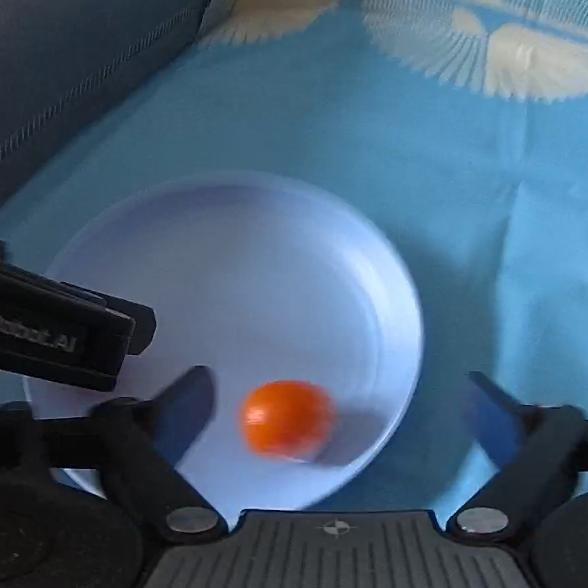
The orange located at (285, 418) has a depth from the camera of 0.180 metres.
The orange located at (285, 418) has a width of 0.037 metres.
